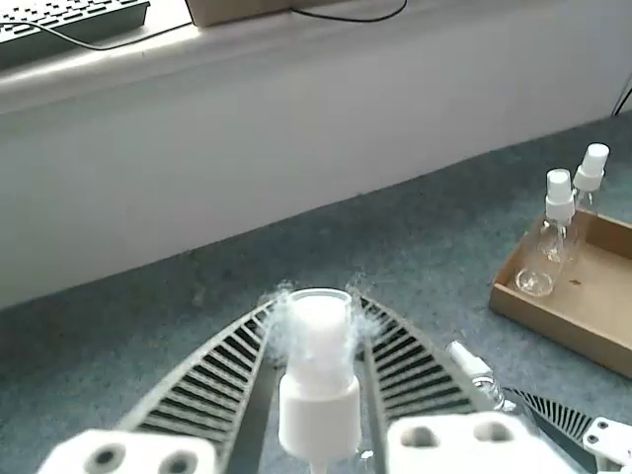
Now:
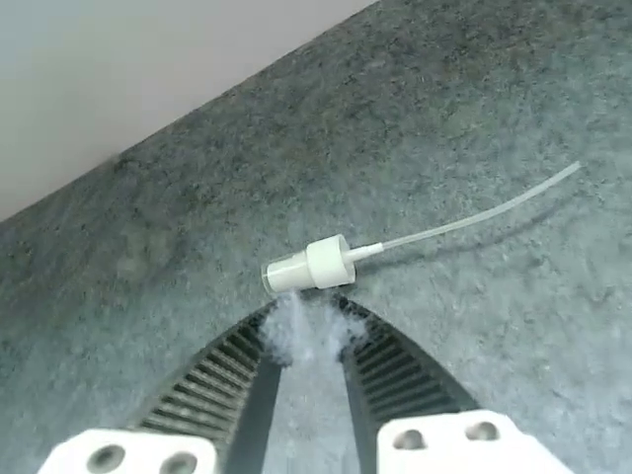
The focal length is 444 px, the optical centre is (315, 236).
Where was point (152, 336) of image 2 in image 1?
[202, 334]
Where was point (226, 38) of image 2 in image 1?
[258, 206]
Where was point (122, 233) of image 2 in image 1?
[190, 287]
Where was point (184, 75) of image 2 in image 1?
[233, 219]
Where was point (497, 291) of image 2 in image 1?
hidden
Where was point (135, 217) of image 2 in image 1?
[198, 281]
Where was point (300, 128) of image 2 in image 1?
[287, 251]
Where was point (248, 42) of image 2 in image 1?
[267, 209]
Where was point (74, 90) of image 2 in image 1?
[182, 217]
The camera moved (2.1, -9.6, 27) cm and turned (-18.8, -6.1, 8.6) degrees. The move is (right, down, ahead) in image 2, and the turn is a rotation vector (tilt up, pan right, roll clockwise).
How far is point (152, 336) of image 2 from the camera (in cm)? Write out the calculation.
In image 1: (202, 334)
Lens distortion: small
With the camera's turn undone = (202, 334) rotated by (18.8, 6.1, -8.6) degrees = (258, 198)
Disparity in y = 198 - 336 = -138 px
Pixels from centre = 198 - 236 = -38 px
Depth = (focal length × move down - pixels from centre × move ahead) / disparity = (444 × (-9.6) - (-38) × 27) / (-138) = (-4262.4 - (-1026)) / (-138) = -3236.4 / (-138) = 23.5 cm
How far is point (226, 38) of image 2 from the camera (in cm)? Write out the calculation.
In image 1: (258, 206)
Lens distortion: small
With the camera's turn undone = (258, 206) rotated by (18.8, 6.1, -8.6) degrees = (288, 58)
Disparity in x = 288 - 226 = 62 px
Pixels from centre = 288 - 315 = -27 px
Depth = (focal length × move right - pixels from centre × move ahead) / disparity = (444 × 2.1 - (-27) × 27) / 62 = (932.4 - (-729)) / 62 = 1661.4 / 62 = 26.8 cm
